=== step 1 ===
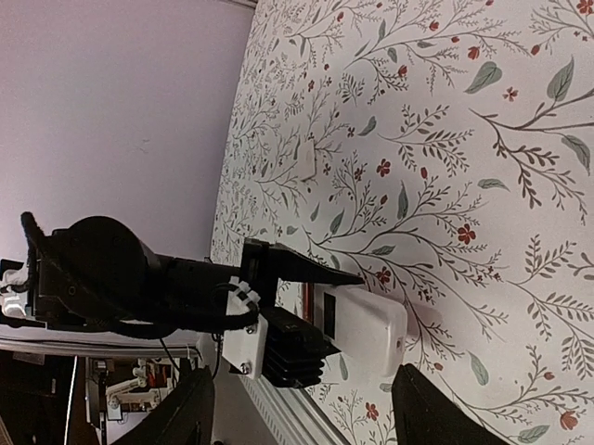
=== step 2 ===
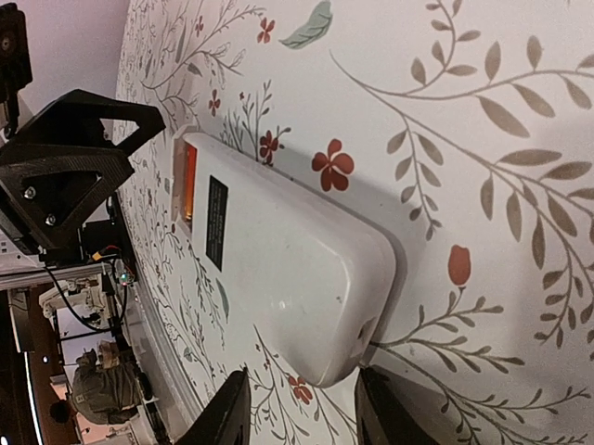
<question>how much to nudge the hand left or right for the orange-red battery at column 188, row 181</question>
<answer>5.6cm to the left, approximately.</answer>
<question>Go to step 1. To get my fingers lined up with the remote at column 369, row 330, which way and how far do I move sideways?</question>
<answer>4.8cm to the right.</answer>
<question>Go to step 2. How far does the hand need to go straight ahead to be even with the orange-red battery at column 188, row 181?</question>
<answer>Approximately 8.4cm.</answer>
